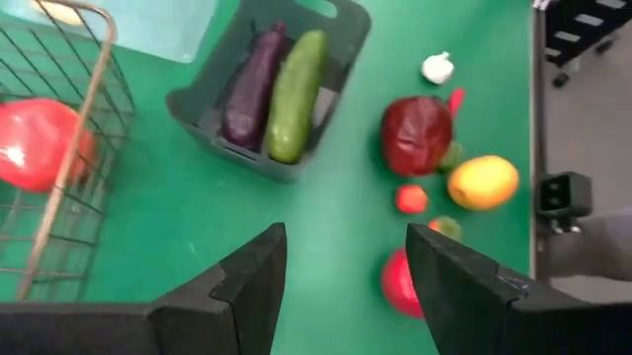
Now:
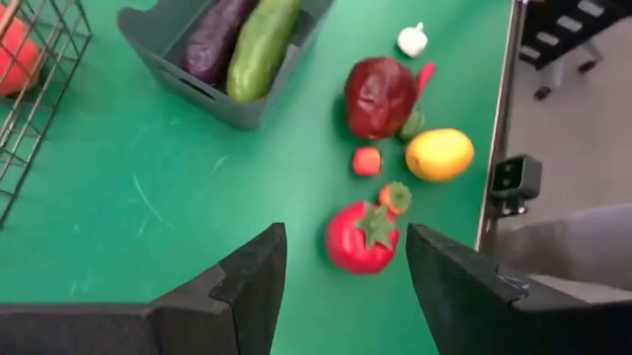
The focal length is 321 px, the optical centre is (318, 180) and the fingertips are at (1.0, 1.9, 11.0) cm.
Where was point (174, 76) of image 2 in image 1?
[218, 144]
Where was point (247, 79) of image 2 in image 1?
[287, 135]
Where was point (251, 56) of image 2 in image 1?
[287, 113]
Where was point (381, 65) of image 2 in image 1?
[416, 105]
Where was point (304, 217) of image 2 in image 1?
[356, 260]
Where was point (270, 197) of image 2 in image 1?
[319, 245]
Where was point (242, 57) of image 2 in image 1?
[279, 115]
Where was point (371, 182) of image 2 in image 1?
[417, 219]
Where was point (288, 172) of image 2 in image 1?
[334, 217]
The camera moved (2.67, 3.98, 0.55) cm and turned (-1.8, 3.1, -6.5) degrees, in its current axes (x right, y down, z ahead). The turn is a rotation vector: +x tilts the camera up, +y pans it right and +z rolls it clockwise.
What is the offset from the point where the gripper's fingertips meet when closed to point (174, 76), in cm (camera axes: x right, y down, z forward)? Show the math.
Match in image 1: (218, 144)
Lens distortion: small
Without the rotation = (218, 144) rotated by (1.8, -3.1, 6.5) degrees = (204, 121)
Shift in y = 121 - 76 = 45 px
Pixels from centre = 121 - 180 = -59 px
Depth = (focal length * move down - pixels from centre * move ahead) / shift = (321 * 3.98 - (-59) * 0.55) / 45 = (1277.58 - (-32.45)) / 45 = 1310.03 / 45 = 29.1 cm
Right of the camera: about -13.2 cm
Down from the camera: about -9.6 cm
From the fingertips = (right, down, depth) - fingertips = (-13.2, -9.6, 29.1) - (1.0, 1.9, 11.0) = (-14.2, -11.5, 18.1) cm
Would closing now pinch that exact spot? no
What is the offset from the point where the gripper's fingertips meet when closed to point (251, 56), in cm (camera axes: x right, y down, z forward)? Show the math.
Match in image 1: (287, 113)
Lens distortion: small
Without the rotation = (287, 113) rotated by (1.8, -3.1, 6.5) degrees = (278, 98)
Shift in y = 98 - 56 = 42 px
Pixels from centre = 98 - 180 = -82 px
Depth = (focal length * move down - pixels from centre * move ahead) / shift = (321 * 3.98 - (-82) * 0.55) / 42 = (1277.58 - (-45.1)) / 42 = 1322.68 / 42 = 31.5 cm
Right of the camera: about -6.7 cm
Down from the camera: about -12.3 cm
From the fingertips = (right, down, depth) - fingertips = (-6.7, -12.3, 31.5) - (1.0, 1.9, 11.0) = (-7.7, -14.2, 20.5) cm
Would closing now pinch that exact spot? no
